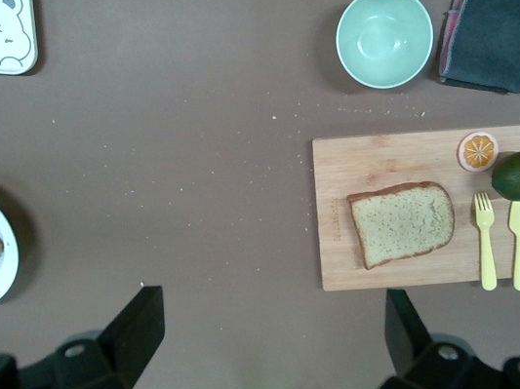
Prompt: Range to the orange slice at x=479, y=149? Report lengths in centimetres. Round it. Number only.
Response: 53

Prompt: how wide the orange slice at x=479, y=149 is? Report lengths in centimetres. Round it. Number only.
Response: 6

Prompt: Can you estimate how far the orange slice at x=479, y=149 is from the plain brown wholemeal bread slice at x=405, y=219? Report lengths in centimetres. Round it. Number only.
Response: 14

Prompt: Ignore everything else; how wide is the plain brown wholemeal bread slice at x=405, y=219? Report lengths in centimetres. Round it. Number only.
Response: 14

Prompt: Estimate depth: the plain brown wholemeal bread slice at x=405, y=219. Report lengths in centimetres. Round it. Number only.
Response: 54

